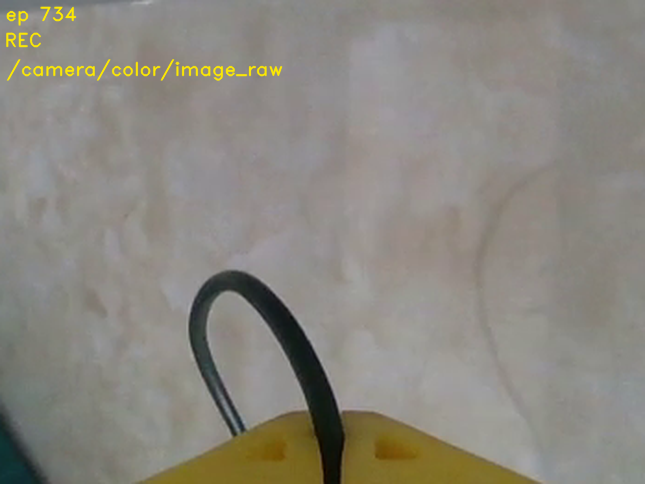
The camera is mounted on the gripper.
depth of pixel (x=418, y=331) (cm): 21.6
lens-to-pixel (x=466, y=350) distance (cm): 20.9
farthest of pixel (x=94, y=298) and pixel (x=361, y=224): pixel (x=94, y=298)
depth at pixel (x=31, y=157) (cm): 29.5
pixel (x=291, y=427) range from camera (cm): 8.7
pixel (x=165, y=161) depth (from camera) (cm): 25.7
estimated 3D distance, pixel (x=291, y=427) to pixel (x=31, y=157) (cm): 24.4
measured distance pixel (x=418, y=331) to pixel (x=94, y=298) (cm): 13.8
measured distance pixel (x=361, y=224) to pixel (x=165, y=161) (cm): 8.0
